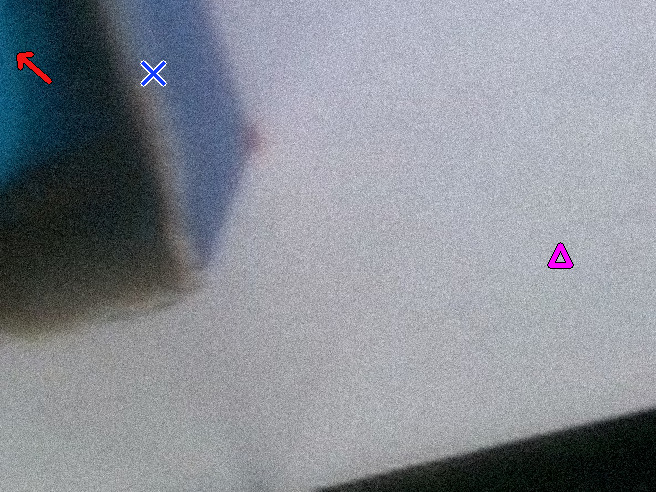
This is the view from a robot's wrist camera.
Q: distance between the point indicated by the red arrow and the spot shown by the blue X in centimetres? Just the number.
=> 2.8
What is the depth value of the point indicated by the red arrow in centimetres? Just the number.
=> 18.9
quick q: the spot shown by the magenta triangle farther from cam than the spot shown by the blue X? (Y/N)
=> Y.
